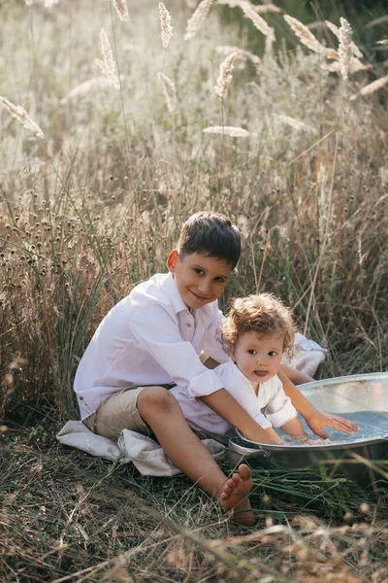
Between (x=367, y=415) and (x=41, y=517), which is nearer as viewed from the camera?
(x=41, y=517)

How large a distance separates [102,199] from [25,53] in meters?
3.27

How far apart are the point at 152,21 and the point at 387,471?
21.6 feet

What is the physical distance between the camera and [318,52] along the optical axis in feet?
11.5

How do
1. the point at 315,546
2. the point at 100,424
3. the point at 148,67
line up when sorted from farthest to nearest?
the point at 148,67 → the point at 100,424 → the point at 315,546

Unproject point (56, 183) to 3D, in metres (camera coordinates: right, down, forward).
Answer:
(-0.68, -0.54, 3.59)

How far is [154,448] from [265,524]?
0.50m

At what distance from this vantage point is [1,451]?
8.82ft

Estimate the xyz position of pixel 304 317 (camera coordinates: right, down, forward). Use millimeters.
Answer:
(555, 130, 3641)

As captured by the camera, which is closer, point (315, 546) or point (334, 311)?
point (315, 546)

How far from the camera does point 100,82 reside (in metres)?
3.97

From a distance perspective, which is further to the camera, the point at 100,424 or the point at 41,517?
the point at 100,424

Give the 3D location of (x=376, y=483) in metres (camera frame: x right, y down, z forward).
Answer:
(0.60, 0.63, 2.37)

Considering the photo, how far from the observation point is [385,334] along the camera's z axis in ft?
11.3

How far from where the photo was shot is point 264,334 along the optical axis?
8.34 feet

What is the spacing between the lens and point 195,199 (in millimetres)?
3561

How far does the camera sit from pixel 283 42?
16.0ft

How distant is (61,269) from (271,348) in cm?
93

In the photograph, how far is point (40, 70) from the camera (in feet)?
20.7

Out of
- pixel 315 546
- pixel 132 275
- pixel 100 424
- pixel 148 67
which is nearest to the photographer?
pixel 315 546

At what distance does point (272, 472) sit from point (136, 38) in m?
5.79

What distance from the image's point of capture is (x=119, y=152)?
186 inches

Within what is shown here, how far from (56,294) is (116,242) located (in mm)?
453
